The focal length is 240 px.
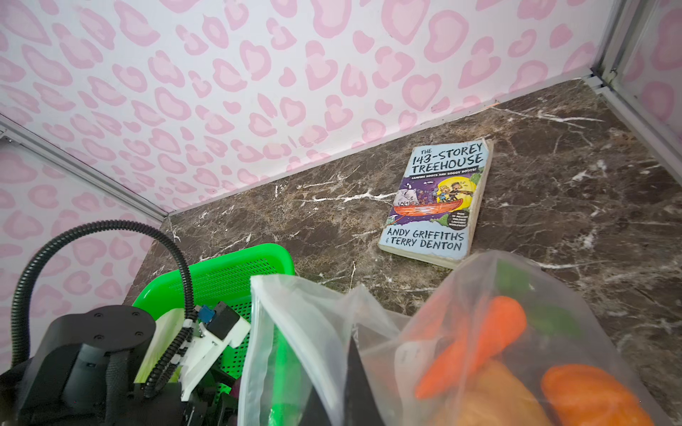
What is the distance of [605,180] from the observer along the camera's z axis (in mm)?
311

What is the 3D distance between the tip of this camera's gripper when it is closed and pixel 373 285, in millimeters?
292

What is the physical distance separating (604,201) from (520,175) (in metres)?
0.094

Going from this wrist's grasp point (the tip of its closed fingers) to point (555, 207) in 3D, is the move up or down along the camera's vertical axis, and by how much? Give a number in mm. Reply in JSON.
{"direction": "up", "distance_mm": 59}

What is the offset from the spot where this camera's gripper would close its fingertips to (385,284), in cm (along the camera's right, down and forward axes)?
(7.3, 5.2, 27.3)

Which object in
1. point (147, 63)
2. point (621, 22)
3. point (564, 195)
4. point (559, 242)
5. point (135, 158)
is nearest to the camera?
point (559, 242)

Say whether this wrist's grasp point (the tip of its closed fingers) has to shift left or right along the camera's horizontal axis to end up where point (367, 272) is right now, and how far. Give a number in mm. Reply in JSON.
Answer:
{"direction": "right", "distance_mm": 48}

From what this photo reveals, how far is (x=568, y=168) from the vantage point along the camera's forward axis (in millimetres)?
338

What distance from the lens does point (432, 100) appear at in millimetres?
488

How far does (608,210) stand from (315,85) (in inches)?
19.03

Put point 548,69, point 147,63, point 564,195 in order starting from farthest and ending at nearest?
point 147,63, point 548,69, point 564,195

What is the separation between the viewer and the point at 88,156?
2.148 feet

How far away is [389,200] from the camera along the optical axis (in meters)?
0.443

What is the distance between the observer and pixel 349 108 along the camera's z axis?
511 mm

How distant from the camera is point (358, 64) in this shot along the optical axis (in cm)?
44.1

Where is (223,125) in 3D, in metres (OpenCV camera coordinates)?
(-0.271, -0.195, 0.561)

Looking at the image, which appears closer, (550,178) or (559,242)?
(559,242)

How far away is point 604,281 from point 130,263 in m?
1.073

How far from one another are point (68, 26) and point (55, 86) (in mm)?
159

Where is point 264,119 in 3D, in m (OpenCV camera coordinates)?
(-0.168, -0.201, 0.542)

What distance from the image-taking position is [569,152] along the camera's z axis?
34.7cm

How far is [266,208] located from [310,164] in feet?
0.498

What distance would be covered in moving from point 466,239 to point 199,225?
0.689m

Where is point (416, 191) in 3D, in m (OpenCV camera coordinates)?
(0.129, -0.035, 0.398)

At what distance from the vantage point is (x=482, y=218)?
354 millimetres

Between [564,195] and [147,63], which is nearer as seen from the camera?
[564,195]

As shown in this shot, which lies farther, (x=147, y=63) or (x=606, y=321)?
(x=147, y=63)
